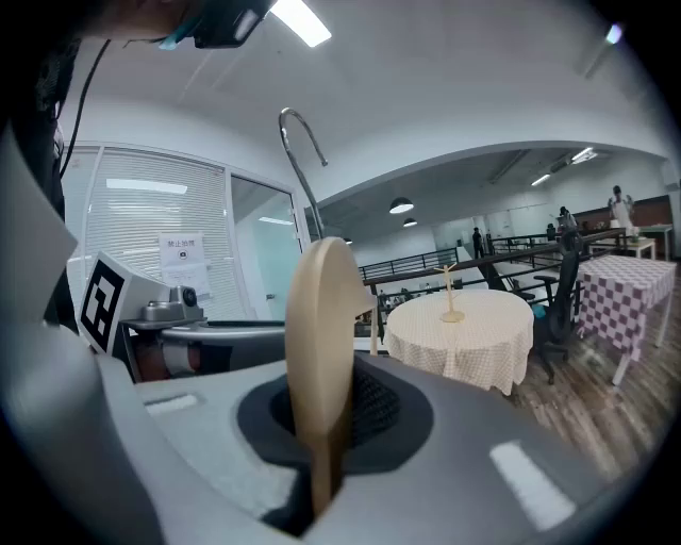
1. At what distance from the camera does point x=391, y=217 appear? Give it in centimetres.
684.8 centimetres
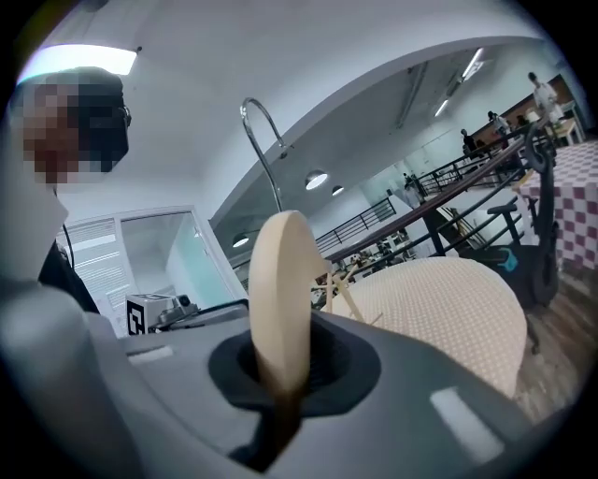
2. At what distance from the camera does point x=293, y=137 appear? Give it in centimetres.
121.7 centimetres
